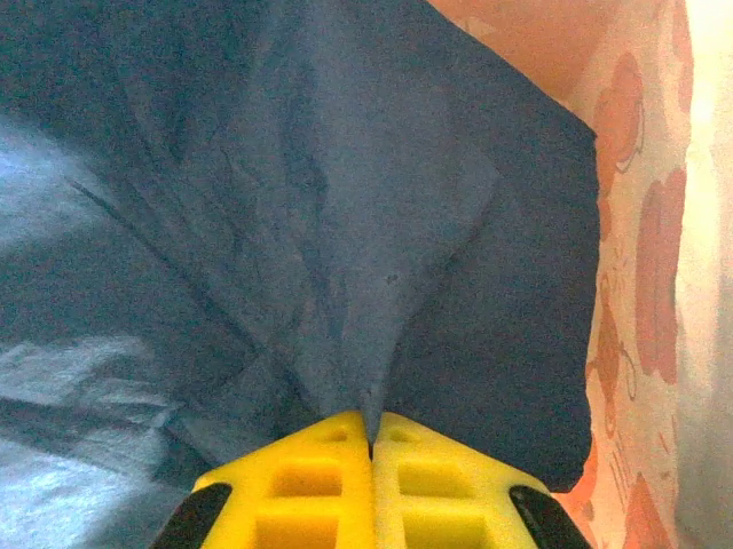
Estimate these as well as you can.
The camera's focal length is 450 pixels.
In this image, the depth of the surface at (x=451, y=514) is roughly 5.9 centimetres.
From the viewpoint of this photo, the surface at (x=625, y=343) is 14.7 centimetres away.
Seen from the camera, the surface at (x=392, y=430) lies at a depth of 8.2 centimetres.
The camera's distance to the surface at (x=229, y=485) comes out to 6.3 centimetres.
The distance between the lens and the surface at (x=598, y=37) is 16.2 centimetres.
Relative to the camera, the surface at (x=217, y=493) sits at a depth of 6.1 centimetres.
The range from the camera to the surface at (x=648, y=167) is 12.8 centimetres.
